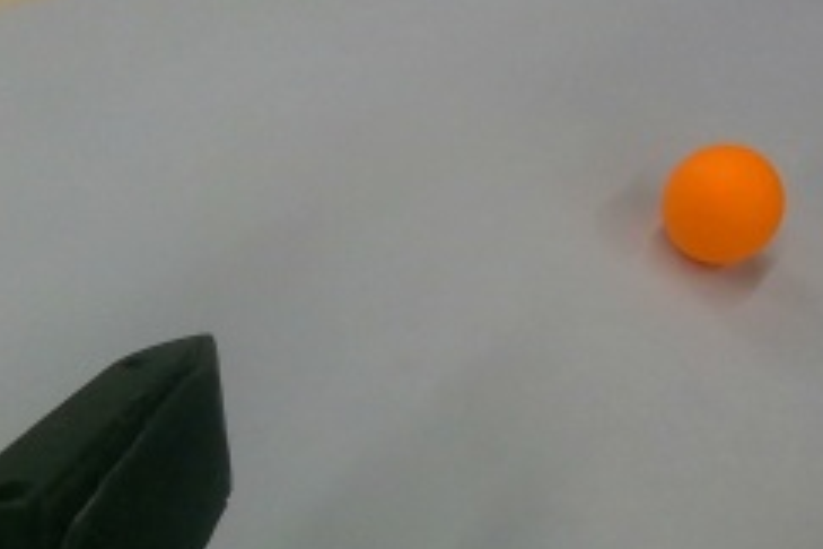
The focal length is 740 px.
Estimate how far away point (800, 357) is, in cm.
23.8
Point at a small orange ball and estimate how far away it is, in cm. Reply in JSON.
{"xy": [723, 194], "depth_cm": 23.4}
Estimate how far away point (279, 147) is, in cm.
27.0
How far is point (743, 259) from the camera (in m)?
0.247
